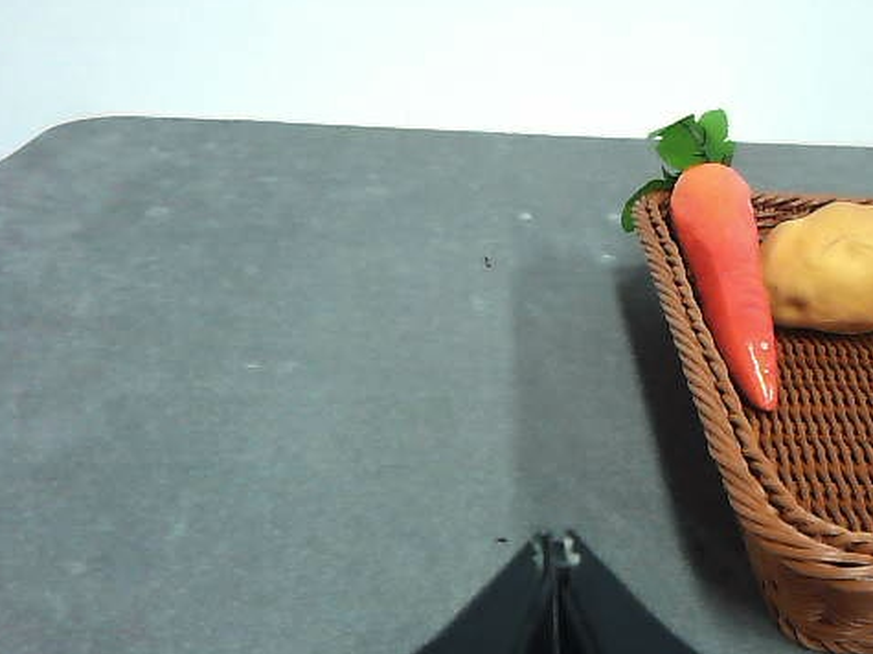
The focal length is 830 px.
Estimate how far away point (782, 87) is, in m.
0.728
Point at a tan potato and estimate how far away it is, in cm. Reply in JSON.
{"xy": [846, 269], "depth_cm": 39.6}
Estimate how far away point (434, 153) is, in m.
0.663
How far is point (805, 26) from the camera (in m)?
0.700
